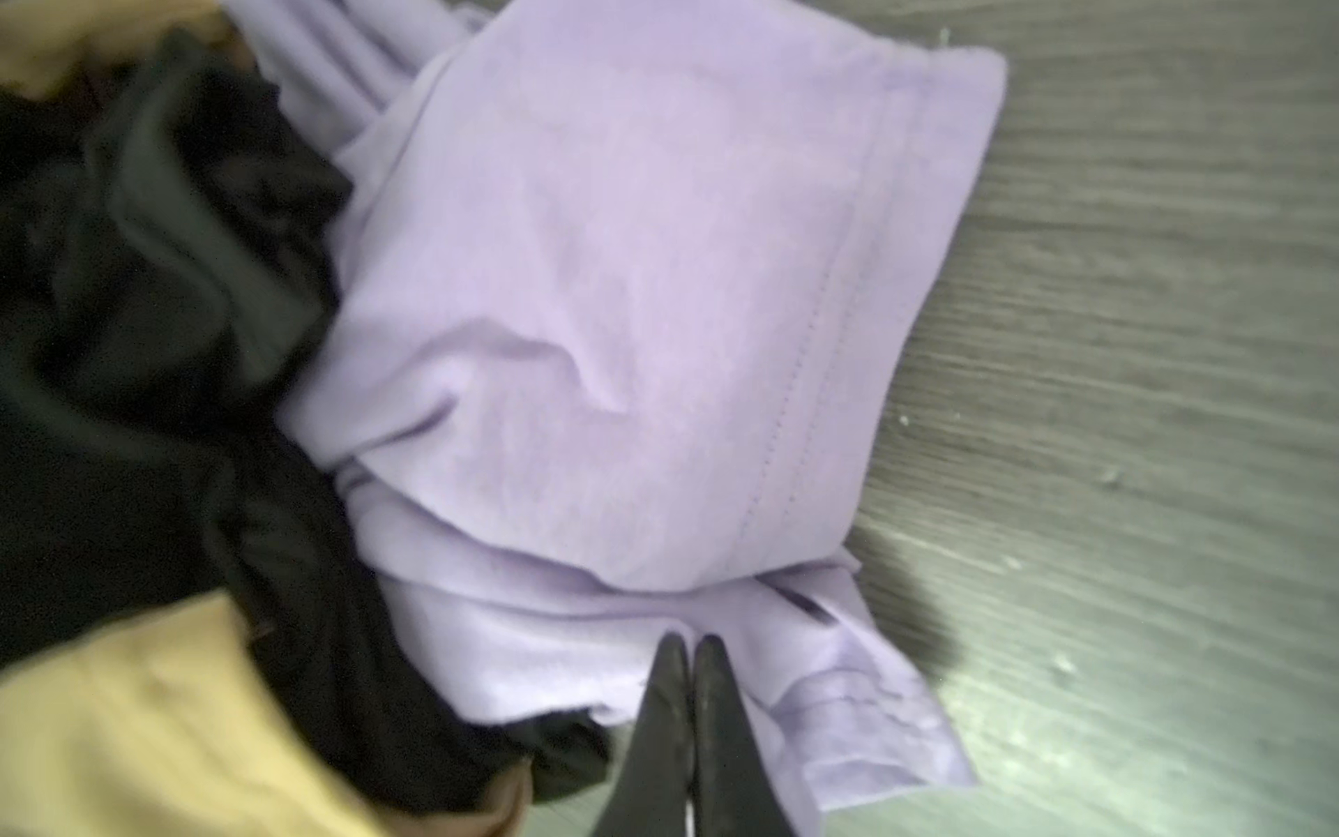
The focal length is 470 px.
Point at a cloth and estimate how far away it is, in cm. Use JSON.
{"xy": [644, 228], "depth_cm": 9.1}
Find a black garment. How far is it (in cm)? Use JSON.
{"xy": [169, 303], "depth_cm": 10.2}
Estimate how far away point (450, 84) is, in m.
0.102
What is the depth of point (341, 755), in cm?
9.8
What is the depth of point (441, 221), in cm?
10.0
